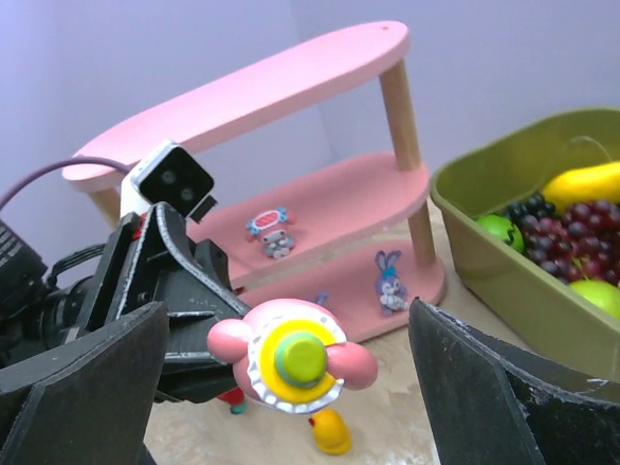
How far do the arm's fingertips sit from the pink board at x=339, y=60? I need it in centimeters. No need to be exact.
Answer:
Around 33 cm, I'd say.
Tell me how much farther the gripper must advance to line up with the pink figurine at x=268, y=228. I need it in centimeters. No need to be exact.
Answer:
Roughly 23 cm.
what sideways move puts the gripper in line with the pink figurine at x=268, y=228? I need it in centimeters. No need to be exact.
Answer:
About 2 cm to the left, I think.
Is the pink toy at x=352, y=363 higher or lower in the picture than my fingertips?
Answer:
In the picture, the pink toy at x=352, y=363 appears lower than the fingertips.
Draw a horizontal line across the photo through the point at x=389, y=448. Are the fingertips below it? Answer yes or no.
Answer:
No.
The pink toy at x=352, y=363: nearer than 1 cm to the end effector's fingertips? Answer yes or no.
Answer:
no
